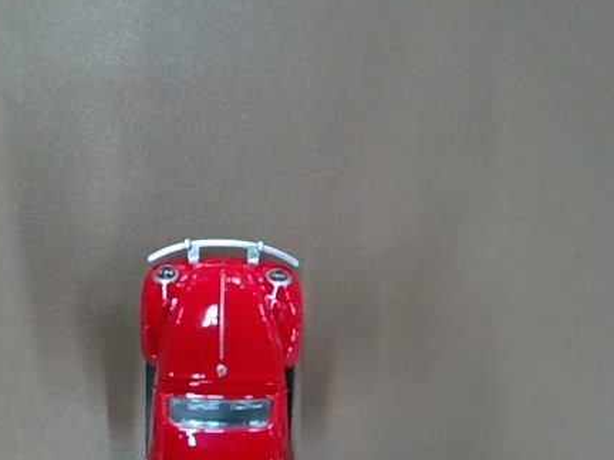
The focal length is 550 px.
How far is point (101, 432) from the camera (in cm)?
17.0
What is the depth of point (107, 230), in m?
0.162
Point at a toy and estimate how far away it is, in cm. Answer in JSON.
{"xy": [222, 315], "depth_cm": 12.9}
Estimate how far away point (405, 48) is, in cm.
15.8
